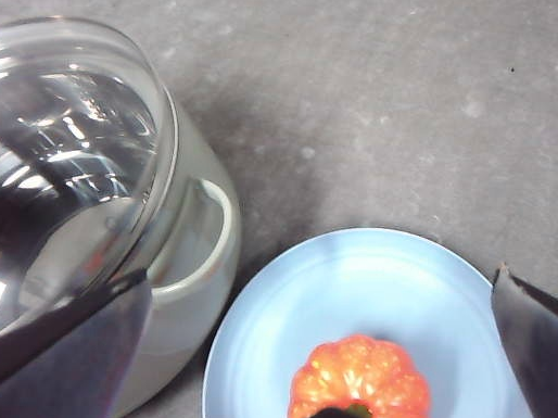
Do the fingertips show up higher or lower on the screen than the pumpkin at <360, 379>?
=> In the picture, the fingertips appear higher than the pumpkin at <360, 379>.
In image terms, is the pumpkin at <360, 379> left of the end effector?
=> no
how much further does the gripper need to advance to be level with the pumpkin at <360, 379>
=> The remaining forward travel before the fingers are even with the pumpkin at <360, 379> is 92mm.
